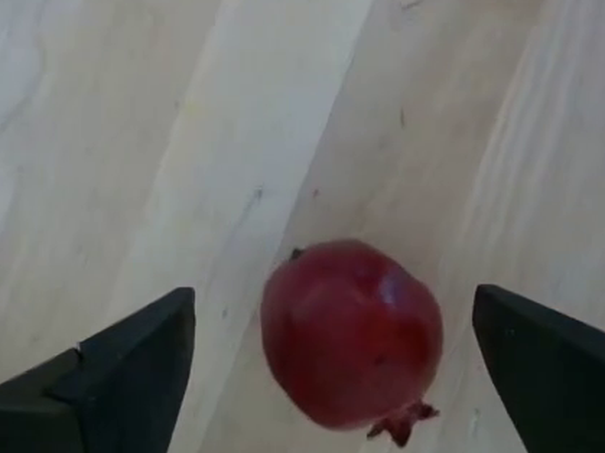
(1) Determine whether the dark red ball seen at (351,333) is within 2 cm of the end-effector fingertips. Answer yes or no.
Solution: Yes.
